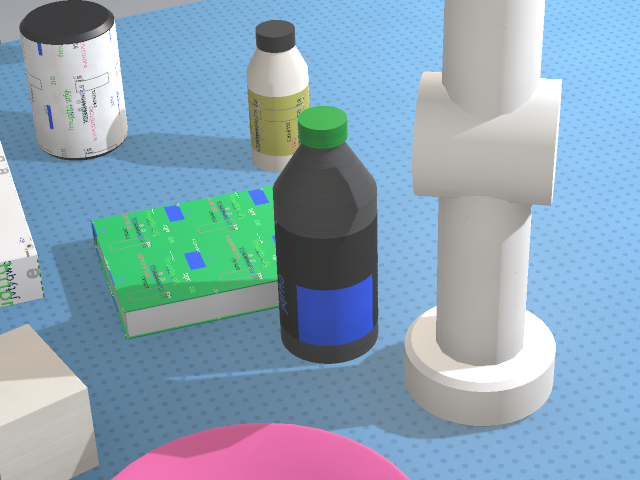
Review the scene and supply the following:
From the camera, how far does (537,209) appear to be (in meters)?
1.10

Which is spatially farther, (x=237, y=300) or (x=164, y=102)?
(x=164, y=102)

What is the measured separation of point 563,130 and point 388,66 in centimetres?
18.3

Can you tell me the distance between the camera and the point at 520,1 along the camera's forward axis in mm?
771

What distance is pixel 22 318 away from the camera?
3.298 ft

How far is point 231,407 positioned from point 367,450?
107mm

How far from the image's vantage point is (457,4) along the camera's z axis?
781 millimetres

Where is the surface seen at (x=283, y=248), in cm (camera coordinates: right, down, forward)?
(-2.3, 0.5, 92.1)

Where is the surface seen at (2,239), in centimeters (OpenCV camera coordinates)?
(-22.0, 0.0, 101.9)

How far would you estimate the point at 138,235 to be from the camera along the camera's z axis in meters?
1.04

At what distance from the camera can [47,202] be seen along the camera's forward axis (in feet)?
3.70

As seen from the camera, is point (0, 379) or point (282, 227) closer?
point (0, 379)

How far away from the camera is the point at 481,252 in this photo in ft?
2.77

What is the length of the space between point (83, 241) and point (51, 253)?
0.03m

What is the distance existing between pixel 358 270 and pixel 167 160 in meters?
0.30

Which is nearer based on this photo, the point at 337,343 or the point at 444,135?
the point at 444,135

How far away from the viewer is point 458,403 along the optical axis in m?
0.89
